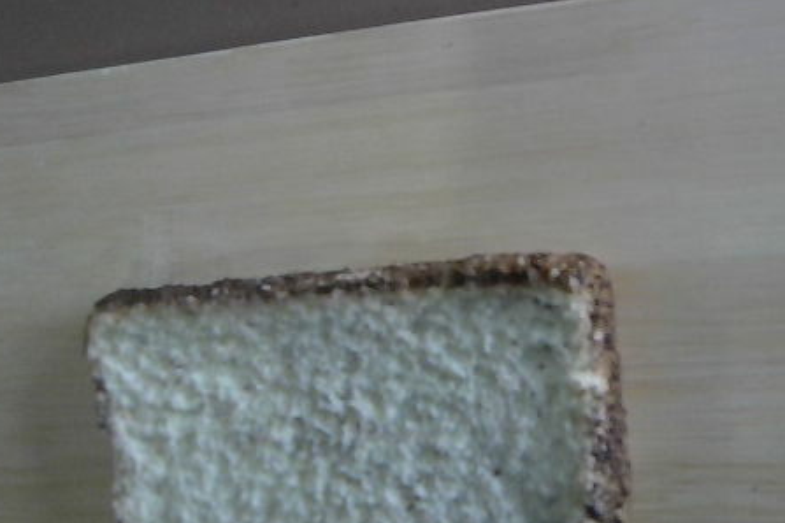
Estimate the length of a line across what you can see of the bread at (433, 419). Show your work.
Real size ≈ 10.6 cm
Edge pixels: (115, 449), (620, 402)
Apparent size = √((620 - 115)² + (449 - 402)²) = 507 px
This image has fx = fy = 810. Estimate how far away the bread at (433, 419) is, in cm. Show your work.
Distance = focal length · real size / apparent size = 810 · 10.6 / 507 = 16.9 cm
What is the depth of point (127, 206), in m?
0.188
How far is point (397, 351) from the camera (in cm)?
16.0
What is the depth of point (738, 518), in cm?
15.7
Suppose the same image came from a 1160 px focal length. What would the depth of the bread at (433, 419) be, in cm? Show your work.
Distance = focal length · real size / apparent size = 1160 · 10.6 / 507 = 24.3 cm
